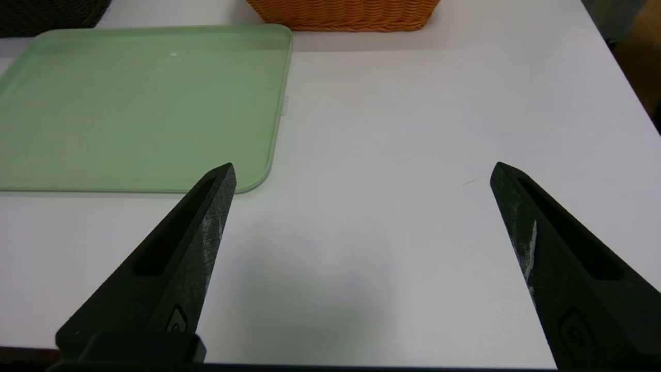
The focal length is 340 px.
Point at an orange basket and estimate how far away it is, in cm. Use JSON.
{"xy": [384, 16], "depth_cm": 43.2}
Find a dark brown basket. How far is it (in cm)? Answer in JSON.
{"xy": [31, 17], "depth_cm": 46.0}
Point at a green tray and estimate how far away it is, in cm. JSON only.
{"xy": [138, 105], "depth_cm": 40.8}
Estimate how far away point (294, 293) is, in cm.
28.2
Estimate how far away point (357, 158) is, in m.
0.350
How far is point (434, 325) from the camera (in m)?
0.262
